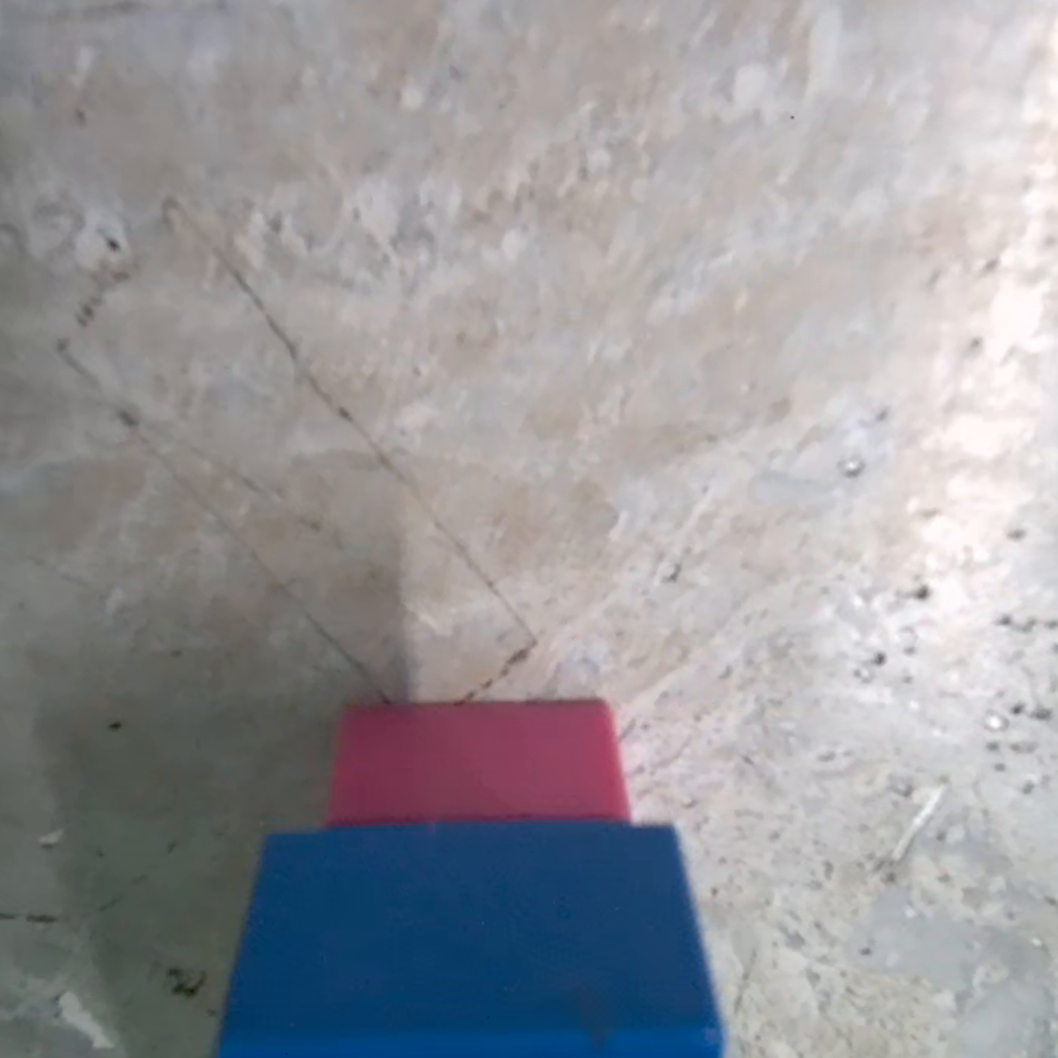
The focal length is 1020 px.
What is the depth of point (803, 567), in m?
0.112
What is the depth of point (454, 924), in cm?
7.5
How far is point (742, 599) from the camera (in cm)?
11.3
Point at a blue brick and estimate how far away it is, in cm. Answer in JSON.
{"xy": [476, 1028], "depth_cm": 6.7}
